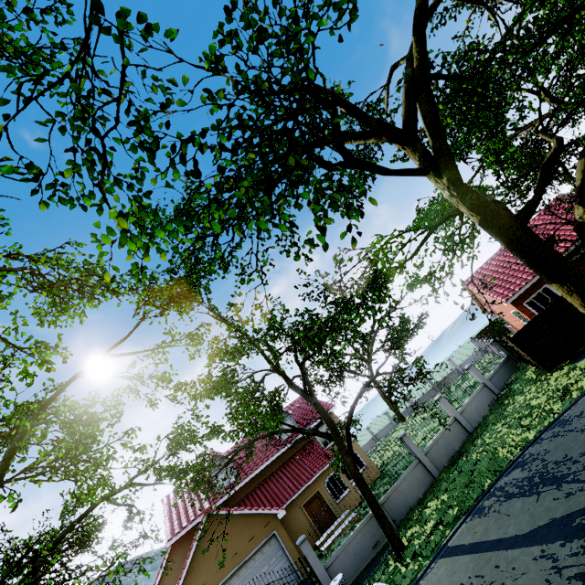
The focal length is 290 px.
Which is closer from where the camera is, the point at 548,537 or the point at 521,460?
the point at 548,537

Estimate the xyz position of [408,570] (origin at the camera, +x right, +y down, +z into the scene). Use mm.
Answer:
(4012, 9657, 10148)

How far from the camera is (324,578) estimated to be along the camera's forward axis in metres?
12.3

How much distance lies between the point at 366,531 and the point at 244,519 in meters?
6.97

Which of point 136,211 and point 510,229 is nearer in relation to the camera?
point 136,211

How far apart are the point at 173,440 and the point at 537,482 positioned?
15.0 metres

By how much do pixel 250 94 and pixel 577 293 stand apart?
564 centimetres

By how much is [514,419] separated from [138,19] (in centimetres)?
1904

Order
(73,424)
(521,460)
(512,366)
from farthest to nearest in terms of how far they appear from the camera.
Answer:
(512,366) > (73,424) > (521,460)

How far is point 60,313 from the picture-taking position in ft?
30.9

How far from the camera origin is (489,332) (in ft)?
119

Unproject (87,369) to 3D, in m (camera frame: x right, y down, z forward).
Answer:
(-8.06, 3.03, 11.49)

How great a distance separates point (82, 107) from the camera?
11.4 ft

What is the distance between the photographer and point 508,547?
7840 mm

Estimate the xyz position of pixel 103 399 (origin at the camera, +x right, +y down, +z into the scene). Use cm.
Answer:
(-923, 525, 1430)

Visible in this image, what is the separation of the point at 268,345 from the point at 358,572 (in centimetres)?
1085

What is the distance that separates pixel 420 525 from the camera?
1205cm

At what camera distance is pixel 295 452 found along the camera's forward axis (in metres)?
24.3

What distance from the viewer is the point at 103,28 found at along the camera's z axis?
2.75 meters

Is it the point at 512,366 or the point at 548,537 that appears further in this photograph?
the point at 512,366

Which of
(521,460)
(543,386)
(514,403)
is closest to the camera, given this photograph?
(521,460)

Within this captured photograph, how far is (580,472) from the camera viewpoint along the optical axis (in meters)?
8.21

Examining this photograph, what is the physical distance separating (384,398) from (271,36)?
4160 centimetres
